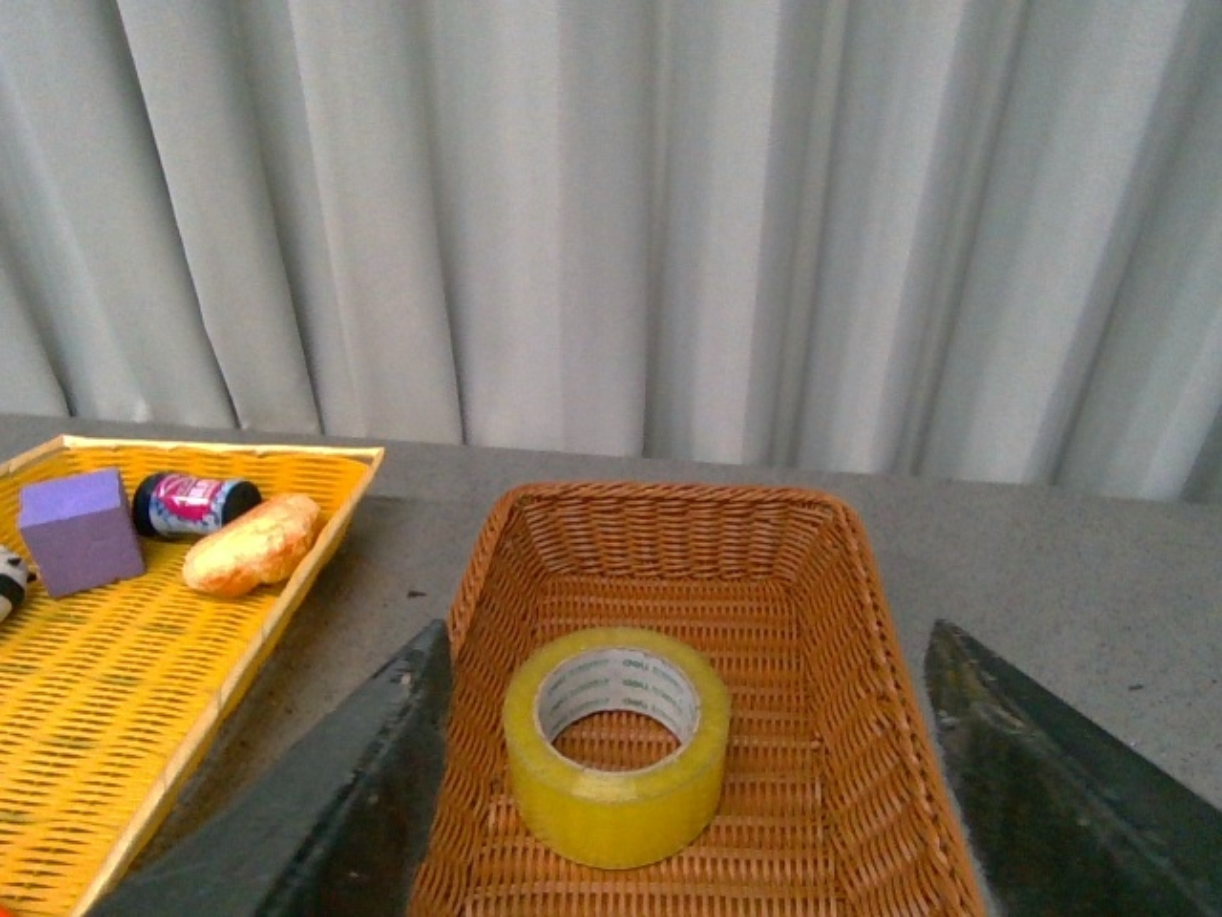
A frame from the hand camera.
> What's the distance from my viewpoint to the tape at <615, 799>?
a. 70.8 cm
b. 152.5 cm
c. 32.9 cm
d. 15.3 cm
c. 32.9 cm
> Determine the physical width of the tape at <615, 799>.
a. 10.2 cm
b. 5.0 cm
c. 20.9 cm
a. 10.2 cm
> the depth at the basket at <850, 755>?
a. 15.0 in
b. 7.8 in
a. 15.0 in
